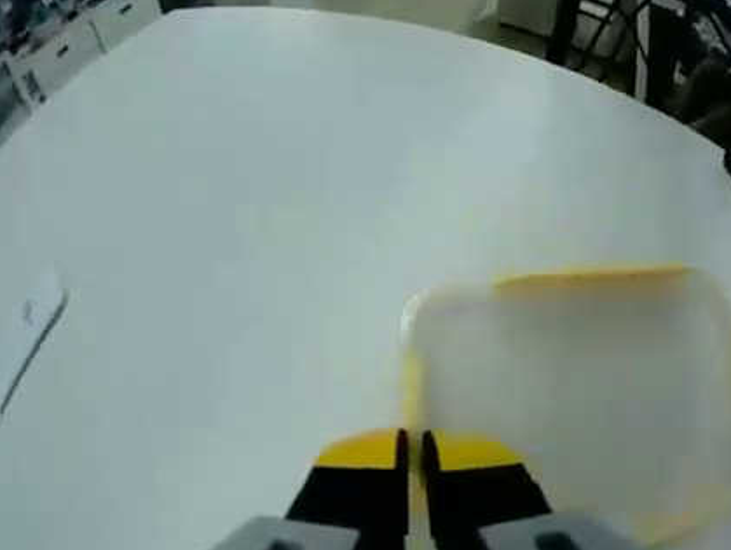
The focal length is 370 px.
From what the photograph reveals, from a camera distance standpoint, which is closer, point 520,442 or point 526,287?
point 520,442

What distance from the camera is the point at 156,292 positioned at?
193mm

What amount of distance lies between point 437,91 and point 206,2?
3158 millimetres

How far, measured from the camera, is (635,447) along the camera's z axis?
4.82 inches

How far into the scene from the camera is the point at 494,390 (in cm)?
14.9

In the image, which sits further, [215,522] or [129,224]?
[129,224]

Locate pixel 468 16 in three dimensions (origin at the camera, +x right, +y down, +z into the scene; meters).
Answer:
(0.693, -1.880, 2.115)

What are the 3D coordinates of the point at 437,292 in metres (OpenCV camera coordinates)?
(0.035, 0.009, 0.177)

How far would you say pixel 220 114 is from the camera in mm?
282

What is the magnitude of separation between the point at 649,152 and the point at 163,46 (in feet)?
2.115

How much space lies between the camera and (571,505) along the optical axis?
111mm

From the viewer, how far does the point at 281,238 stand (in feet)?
0.667

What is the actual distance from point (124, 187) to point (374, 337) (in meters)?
0.239

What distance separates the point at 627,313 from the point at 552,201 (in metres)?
0.083

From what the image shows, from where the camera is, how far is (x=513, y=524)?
55 mm

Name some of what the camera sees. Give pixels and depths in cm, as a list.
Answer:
- white table (229, 191): 22.8 cm

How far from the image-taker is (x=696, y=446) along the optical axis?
0.370 feet

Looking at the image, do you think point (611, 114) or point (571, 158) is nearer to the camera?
point (571, 158)
